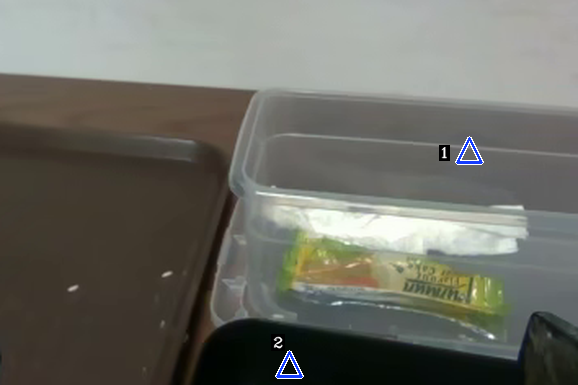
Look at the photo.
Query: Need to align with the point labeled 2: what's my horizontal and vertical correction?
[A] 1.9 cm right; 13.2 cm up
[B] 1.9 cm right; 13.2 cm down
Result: B
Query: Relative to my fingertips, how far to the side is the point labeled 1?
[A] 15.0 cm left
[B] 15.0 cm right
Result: B
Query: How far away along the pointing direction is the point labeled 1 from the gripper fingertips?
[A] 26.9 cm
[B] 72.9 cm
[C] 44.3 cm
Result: A
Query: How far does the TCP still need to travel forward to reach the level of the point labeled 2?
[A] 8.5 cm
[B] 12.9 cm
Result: B
